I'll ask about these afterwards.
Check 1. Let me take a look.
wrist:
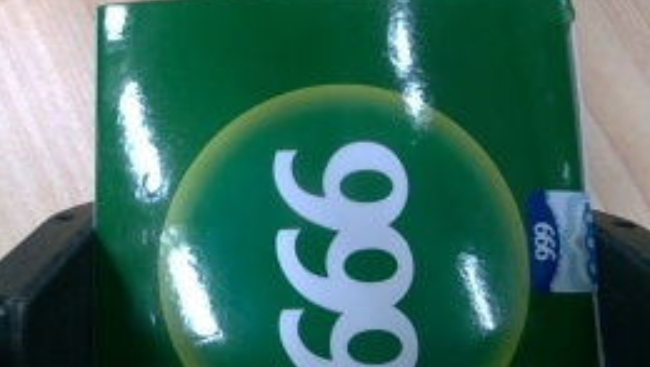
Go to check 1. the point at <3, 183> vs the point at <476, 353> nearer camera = point at <476, 353>
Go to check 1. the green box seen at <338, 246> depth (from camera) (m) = 0.080
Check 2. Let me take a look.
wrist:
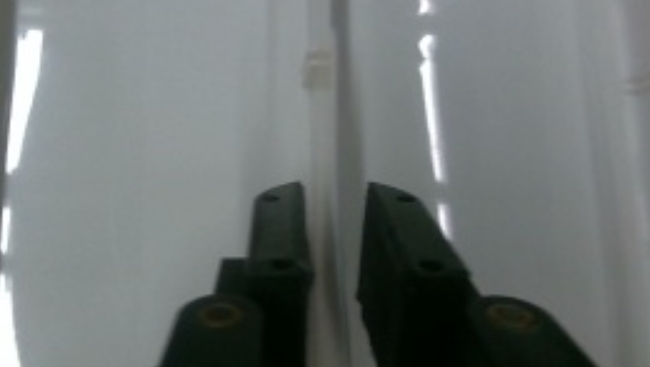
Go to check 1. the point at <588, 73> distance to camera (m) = 0.173
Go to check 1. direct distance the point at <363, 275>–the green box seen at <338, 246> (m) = 0.006
